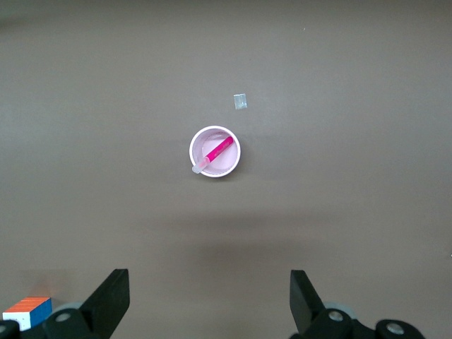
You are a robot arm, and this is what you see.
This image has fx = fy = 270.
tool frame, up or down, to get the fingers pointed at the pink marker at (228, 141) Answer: up
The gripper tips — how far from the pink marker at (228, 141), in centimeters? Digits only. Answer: 37.4
